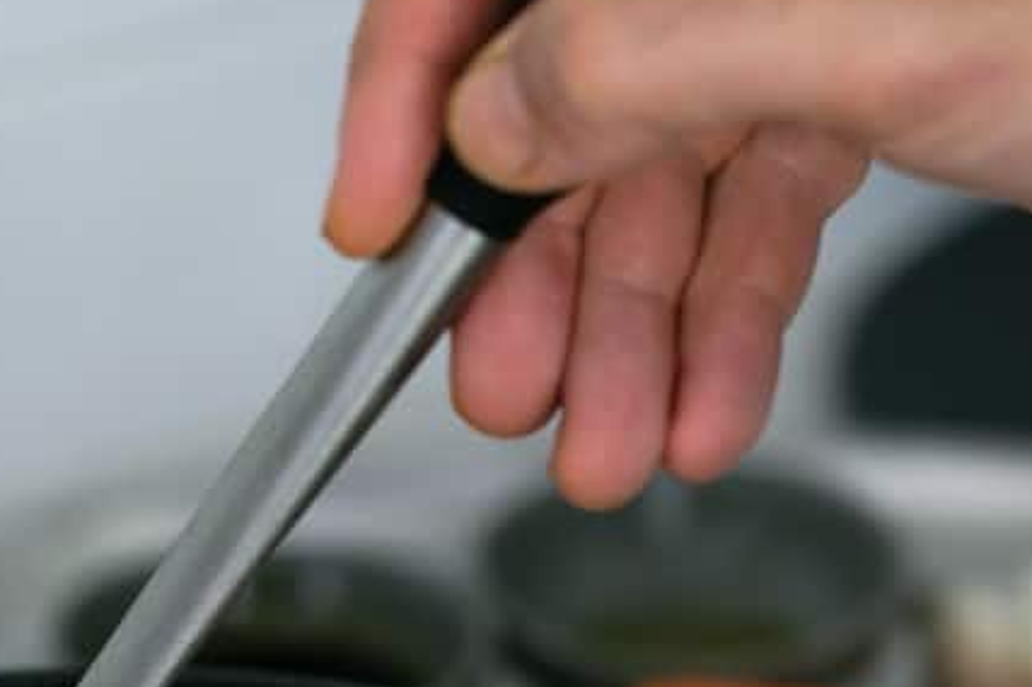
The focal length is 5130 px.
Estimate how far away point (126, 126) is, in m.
1.064
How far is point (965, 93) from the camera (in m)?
0.688
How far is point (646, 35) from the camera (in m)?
0.656
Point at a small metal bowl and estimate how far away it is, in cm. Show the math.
Position in the image: (692, 591)
Opposite edges: (494, 605), (905, 572)
Size in pixels = sqrt((905 - 494)^2 + (605 - 572)^2) = 412 px
Actual size ≈ 8.6 cm
Distance = focal length * actual size / size in pixels = 5130 * 8.6 / 412 = 107.1 cm
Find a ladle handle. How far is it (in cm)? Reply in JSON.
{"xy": [245, 516], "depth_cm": 69.8}
